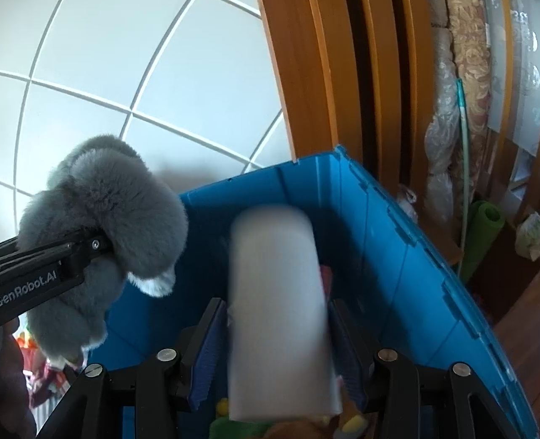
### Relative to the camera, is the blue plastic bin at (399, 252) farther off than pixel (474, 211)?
nope

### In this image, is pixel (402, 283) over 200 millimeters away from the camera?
yep

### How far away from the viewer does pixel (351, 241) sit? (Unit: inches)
~17.3 inches

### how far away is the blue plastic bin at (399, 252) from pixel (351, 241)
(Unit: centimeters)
~16.1 centimeters

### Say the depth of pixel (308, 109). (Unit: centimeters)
~67.4 centimeters

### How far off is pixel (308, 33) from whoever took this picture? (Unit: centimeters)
~54.3 centimeters

